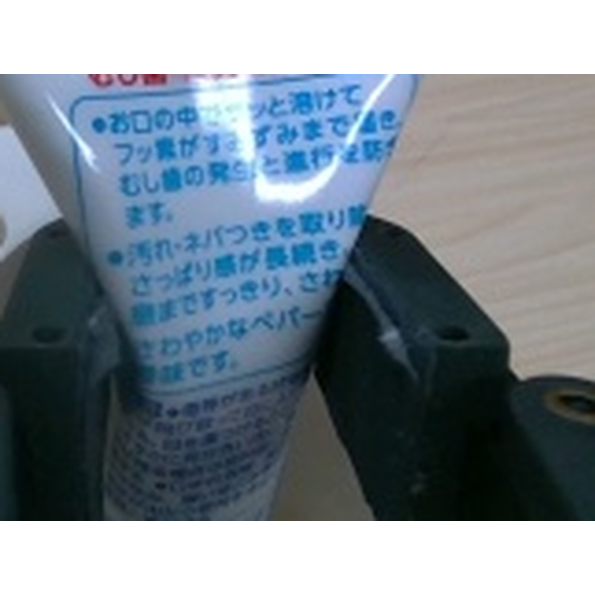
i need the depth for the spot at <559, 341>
About 28.2cm
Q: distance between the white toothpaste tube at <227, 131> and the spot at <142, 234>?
About 1.4cm
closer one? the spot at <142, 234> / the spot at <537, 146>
The spot at <142, 234>
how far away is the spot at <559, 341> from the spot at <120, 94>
About 22.7cm
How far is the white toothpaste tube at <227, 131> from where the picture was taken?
About 8.4cm
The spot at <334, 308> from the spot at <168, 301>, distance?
About 2.0cm
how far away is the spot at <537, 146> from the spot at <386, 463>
About 28.3cm
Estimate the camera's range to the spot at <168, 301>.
About 8.6cm
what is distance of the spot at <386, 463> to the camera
About 8.5cm
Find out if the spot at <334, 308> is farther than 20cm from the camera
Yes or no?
No
